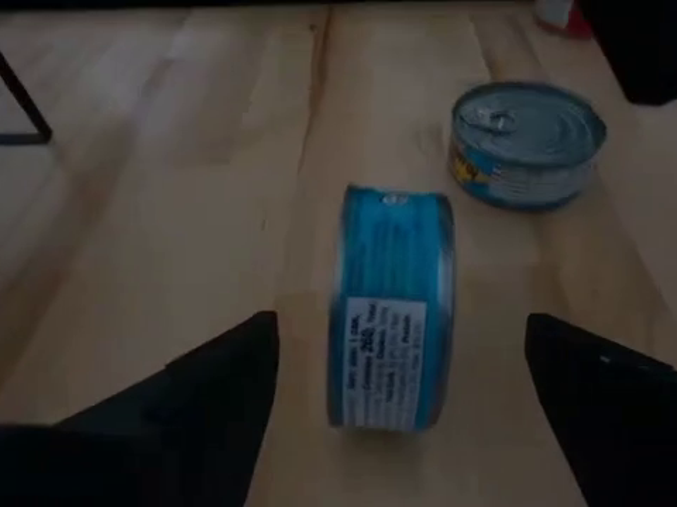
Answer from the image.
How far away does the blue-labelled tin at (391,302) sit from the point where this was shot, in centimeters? approximately 12.6 cm
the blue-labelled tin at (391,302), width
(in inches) approximately 1.3 in
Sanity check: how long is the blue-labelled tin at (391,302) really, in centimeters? approximately 7.4 cm
